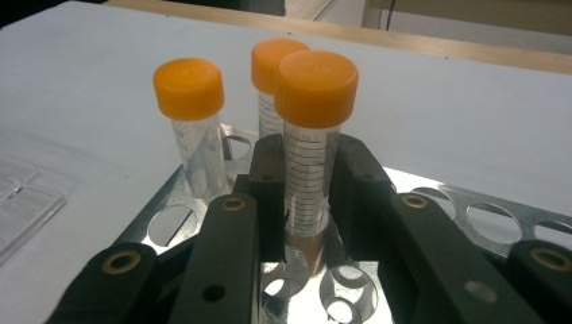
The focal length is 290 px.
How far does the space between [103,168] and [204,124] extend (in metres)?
0.183

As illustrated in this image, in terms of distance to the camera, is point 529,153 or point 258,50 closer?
point 258,50

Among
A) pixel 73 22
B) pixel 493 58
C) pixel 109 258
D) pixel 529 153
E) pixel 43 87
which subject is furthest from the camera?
pixel 73 22

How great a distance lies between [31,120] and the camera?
0.274m

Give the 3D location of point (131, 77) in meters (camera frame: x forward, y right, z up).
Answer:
(0.325, -0.171, 0.095)

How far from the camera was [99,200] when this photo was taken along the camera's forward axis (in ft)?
0.693

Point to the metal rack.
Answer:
[474,208]

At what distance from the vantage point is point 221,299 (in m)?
0.048

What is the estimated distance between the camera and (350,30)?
44.7cm

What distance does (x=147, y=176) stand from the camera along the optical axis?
22.7 cm

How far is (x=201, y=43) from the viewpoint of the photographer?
1.248 feet

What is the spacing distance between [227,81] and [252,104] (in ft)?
0.174

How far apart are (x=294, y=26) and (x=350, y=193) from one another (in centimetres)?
43.6

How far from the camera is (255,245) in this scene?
0.062 meters

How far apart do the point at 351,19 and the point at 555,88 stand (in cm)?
214.9

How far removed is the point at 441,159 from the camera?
0.767 feet

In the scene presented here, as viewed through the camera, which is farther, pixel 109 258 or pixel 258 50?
pixel 258 50

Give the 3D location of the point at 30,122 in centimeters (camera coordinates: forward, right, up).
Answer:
(27.2, -23.8, 3.8)
